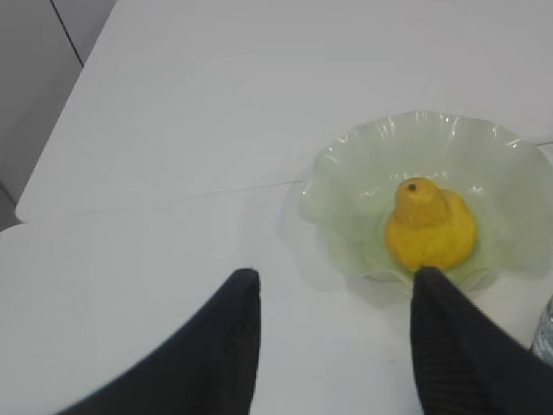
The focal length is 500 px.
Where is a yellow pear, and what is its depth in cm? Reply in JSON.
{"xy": [430, 231], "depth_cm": 38.3}
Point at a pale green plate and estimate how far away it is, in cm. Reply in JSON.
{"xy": [518, 197], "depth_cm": 44.1}
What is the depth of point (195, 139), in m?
0.60
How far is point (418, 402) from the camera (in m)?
0.34
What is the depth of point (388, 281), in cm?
41.7
